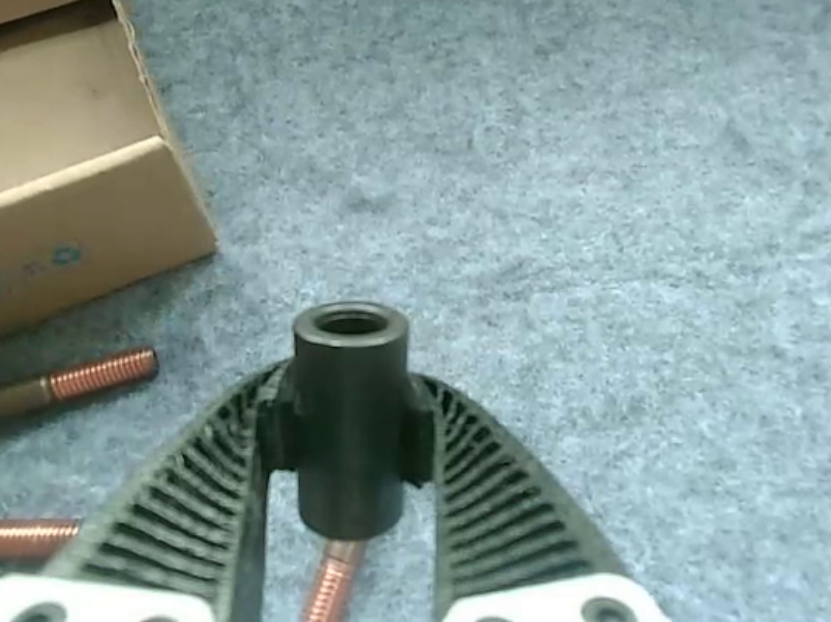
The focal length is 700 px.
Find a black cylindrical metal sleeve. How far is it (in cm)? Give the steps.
Pixel: (345, 365)
Edge pixels: (297, 420), (401, 420)
Size in pixels = 401 - 297 = 104 px
Real size ≈ 1.7 cm
Distance = focal length · real size / size in pixels = 700 · 1.7 / 104 = 11.4 cm
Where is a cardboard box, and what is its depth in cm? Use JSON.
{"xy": [36, 187], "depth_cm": 17.1}
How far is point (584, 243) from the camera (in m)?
0.218
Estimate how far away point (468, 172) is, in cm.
23.4
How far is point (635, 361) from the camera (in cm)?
19.7
